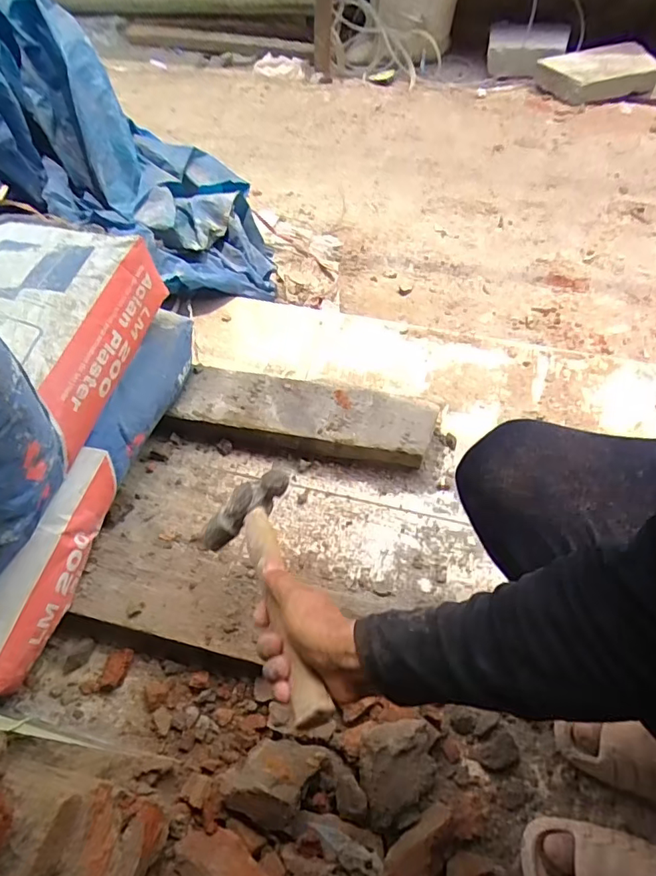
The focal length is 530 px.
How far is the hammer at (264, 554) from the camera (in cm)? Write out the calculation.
Opposite edges: (247, 481), (297, 729)
Actual size across the line of sight ≈ 25.0 cm
Size in pixels = √((297 − 247)² + (729 − 481)²) = 253 px
Depth = focal length × actual size ÷ size in pixels = 530 × 25.0 ÷ 253 = 52.4 cm
